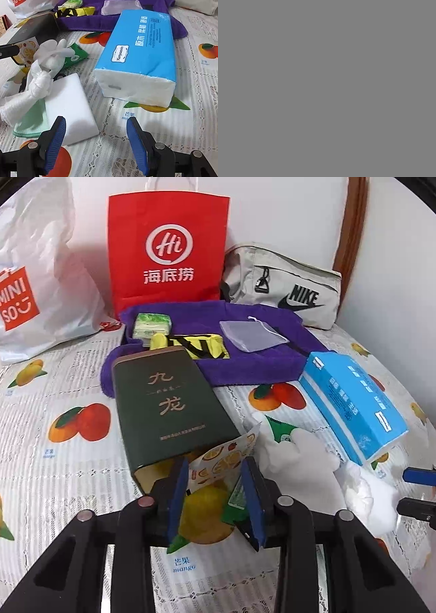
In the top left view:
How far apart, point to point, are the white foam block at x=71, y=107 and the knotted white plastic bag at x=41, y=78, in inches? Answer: approximately 2.0 inches
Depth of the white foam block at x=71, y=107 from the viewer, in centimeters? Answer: approximately 14.1 centimeters
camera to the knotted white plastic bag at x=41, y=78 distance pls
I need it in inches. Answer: approximately 5.6 inches
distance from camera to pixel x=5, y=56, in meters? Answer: approximately 0.164 meters
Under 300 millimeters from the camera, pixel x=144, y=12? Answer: yes
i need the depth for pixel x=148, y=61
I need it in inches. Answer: approximately 5.3 inches
